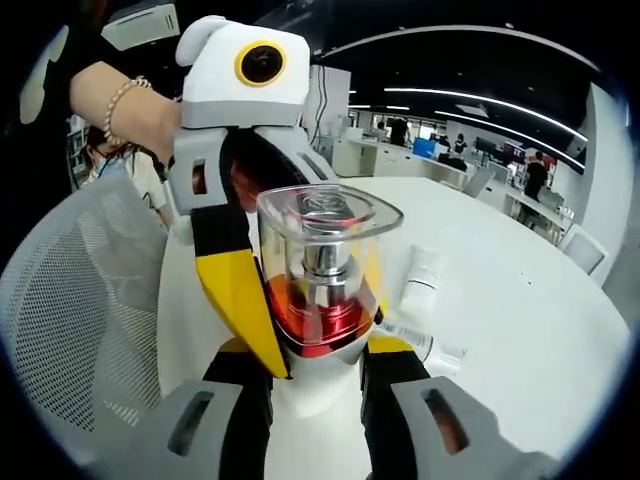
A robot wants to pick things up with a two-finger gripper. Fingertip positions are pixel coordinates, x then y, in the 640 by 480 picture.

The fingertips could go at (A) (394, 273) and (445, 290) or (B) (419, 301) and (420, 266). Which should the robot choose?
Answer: A

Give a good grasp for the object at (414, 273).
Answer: [[401, 272], [440, 287]]

